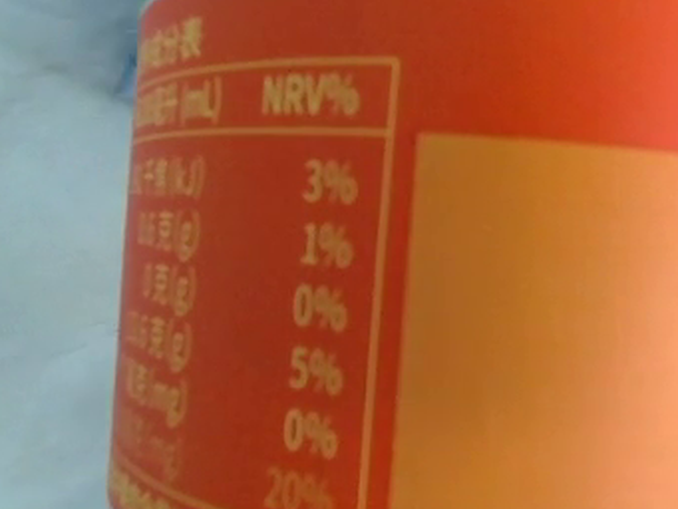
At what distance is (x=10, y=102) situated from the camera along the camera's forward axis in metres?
0.287

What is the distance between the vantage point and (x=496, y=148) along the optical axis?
0.138 ft

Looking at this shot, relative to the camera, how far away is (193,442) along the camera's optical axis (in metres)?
0.051

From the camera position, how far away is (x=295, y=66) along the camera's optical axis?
4.7 centimetres

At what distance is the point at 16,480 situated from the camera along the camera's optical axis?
0.236 meters

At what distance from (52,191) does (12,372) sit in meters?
0.065

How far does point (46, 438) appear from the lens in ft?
0.802

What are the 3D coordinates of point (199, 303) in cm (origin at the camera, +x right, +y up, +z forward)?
(-0.9, -0.3, 5.1)

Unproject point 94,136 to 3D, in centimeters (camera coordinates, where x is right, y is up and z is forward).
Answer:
(-8.8, 4.3, 29.6)

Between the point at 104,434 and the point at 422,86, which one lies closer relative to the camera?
the point at 422,86

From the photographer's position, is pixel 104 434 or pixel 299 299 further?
pixel 104 434

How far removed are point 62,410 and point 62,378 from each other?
0.010m

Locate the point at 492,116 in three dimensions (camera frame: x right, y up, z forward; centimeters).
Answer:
(0.8, 0.8, 4.2)

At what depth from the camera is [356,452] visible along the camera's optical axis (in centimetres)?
4.4

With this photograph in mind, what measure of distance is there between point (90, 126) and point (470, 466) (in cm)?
27.9

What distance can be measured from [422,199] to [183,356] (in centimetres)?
1.9

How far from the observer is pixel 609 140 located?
1.63 inches

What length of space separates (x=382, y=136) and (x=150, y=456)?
0.027 metres

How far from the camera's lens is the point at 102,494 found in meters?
0.244
